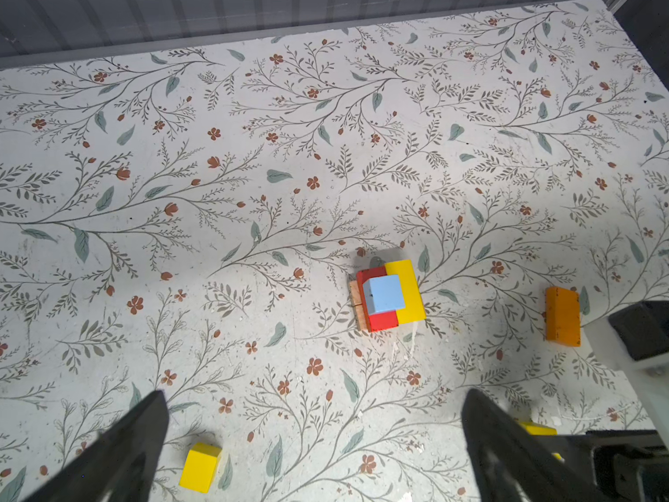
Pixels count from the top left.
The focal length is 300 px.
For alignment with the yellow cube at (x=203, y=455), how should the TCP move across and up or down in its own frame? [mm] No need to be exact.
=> Left by 94mm, down by 185mm
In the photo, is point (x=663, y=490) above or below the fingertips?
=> Below
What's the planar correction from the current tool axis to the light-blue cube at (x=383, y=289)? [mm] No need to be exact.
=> Right by 67mm, down by 79mm
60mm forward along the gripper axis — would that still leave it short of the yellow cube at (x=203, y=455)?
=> Yes
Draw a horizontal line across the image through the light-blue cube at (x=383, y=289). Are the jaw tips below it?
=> Yes
